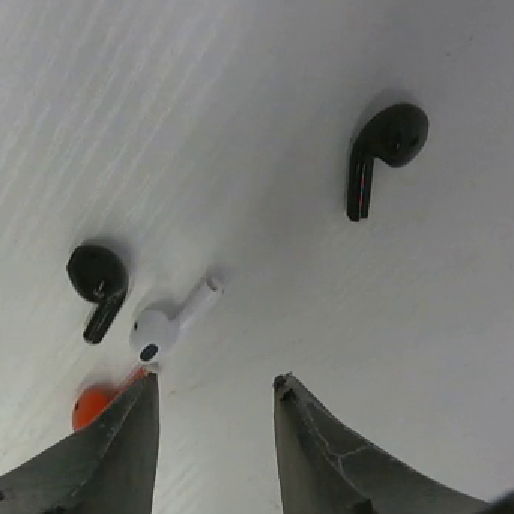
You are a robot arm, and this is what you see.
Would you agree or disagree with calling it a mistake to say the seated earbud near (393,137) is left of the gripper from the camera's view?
Agree.

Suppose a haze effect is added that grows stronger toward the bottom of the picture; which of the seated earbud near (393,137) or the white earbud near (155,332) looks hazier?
The white earbud.

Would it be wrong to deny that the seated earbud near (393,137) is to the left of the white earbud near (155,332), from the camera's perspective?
No.

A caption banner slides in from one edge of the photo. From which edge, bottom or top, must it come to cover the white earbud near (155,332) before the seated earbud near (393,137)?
Bottom.

